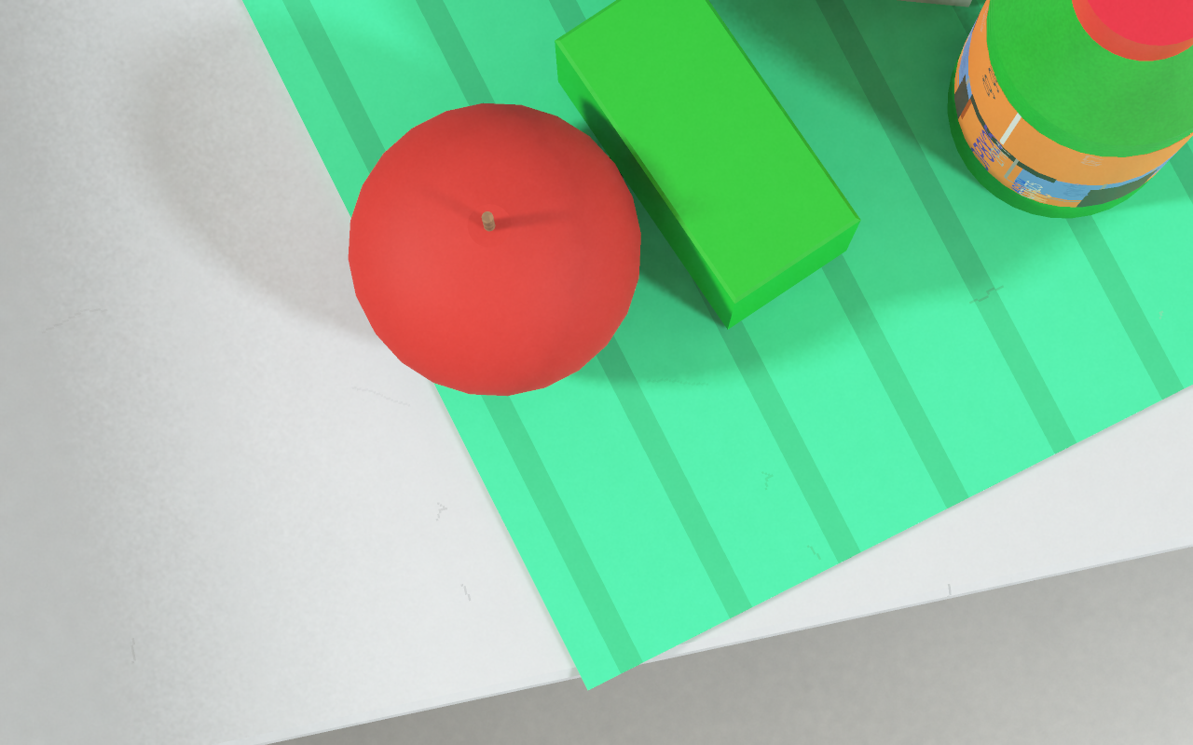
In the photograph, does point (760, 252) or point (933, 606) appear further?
point (933, 606)

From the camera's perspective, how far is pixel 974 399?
2.220ft

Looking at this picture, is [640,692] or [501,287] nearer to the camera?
[501,287]

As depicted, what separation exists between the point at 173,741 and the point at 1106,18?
0.899 ft

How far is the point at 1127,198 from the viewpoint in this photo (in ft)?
2.233

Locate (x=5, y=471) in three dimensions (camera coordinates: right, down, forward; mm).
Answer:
(-140, 23, 677)

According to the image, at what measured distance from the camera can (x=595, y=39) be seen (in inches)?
25.38

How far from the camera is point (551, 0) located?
0.689 meters

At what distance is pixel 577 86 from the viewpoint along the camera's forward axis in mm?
658

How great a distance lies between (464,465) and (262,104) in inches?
3.93

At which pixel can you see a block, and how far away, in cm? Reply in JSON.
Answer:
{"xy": [706, 149], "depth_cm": 64.1}

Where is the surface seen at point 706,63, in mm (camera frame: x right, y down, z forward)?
(25, -69, 644)

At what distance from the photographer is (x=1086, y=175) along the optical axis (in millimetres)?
630

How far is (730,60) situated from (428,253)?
8.3 centimetres

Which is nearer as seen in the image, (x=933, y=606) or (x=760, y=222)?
(x=760, y=222)

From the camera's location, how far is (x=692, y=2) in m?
0.646

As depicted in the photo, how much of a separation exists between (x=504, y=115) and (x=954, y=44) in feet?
0.395

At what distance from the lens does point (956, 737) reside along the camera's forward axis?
52.38 inches
